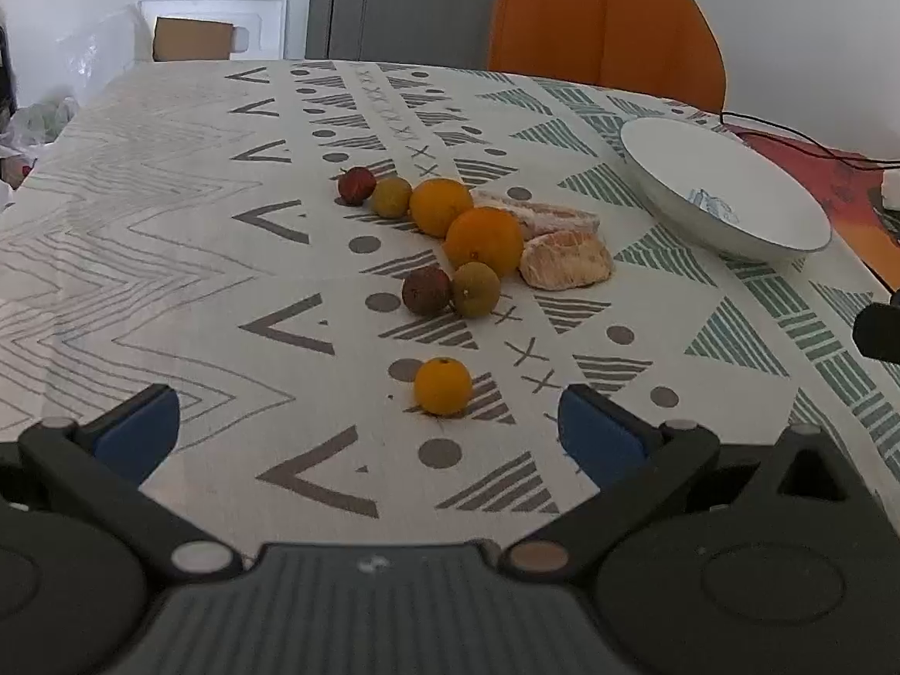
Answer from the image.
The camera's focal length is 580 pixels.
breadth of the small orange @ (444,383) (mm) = 25
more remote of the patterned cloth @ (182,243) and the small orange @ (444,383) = patterned cloth
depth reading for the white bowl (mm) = 463
